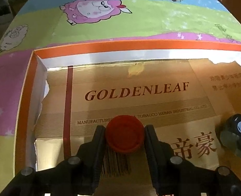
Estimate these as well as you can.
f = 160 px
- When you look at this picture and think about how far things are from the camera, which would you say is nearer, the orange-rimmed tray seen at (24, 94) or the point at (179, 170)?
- The point at (179, 170).
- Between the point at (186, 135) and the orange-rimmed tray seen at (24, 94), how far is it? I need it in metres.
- I get 0.152 metres.
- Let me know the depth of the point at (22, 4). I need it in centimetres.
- That's 118.5 centimetres.
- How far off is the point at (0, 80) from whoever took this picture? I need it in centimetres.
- That's 16.6 centimetres.
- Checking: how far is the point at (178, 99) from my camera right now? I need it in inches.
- 6.3 inches from the camera.
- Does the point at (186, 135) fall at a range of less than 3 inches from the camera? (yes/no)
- no
